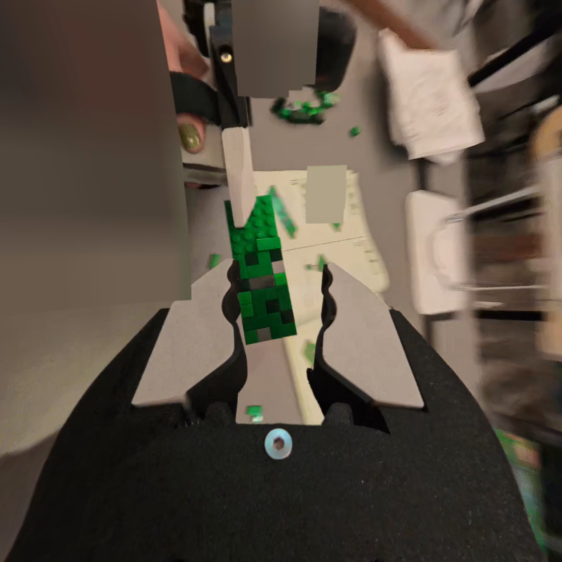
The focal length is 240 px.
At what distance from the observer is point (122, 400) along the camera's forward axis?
6.1 centimetres

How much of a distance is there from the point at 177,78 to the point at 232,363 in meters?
0.157

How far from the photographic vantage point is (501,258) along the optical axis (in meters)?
1.990

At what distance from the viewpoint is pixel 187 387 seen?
0.208ft

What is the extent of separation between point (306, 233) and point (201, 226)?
0.425 ft

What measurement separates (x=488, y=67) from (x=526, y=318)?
1.770m

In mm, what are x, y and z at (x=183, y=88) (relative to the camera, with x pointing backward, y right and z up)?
(-132, -55, 108)

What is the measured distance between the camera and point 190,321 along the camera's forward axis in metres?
0.085

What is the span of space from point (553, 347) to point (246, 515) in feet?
1.521

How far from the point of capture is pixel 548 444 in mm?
2020

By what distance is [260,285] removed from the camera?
0.486ft

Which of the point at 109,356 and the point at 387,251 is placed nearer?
the point at 109,356

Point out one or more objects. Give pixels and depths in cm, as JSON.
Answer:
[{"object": "long green lego plate", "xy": [264, 289], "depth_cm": 14.8}, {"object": "white bag", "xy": [431, 100], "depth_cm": 39.4}]

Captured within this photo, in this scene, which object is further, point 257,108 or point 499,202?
point 499,202

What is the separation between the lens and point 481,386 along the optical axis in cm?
190.8

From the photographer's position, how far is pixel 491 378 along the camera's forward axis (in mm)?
2003

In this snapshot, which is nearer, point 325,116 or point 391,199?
point 325,116

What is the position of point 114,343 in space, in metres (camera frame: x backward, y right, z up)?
(-0.199, -0.140, -0.053)
